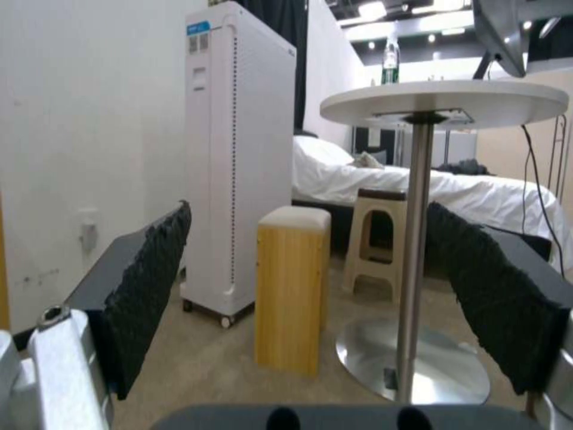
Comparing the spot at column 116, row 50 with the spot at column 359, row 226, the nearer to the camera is the spot at column 116, row 50.
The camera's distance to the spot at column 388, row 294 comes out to 1.8 meters.
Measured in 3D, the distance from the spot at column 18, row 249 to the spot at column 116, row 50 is 0.8 meters.
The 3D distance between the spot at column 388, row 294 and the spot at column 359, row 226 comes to 0.4 meters.
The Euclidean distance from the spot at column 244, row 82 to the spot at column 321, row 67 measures 2.8 meters.
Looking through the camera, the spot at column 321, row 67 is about 3.8 meters away.
